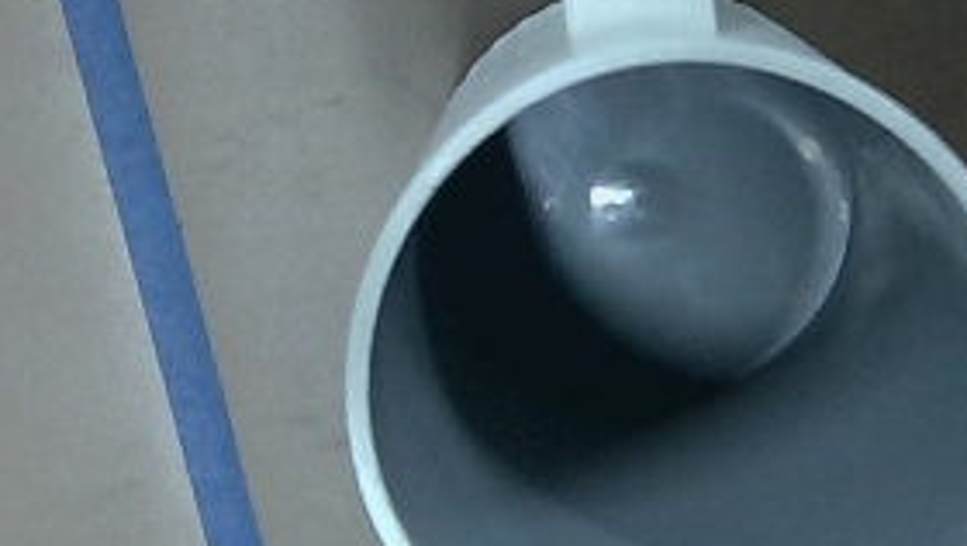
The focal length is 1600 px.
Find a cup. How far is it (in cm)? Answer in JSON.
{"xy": [695, 364], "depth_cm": 28.4}
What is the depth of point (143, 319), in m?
0.29
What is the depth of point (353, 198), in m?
0.28
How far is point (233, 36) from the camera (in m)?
0.28
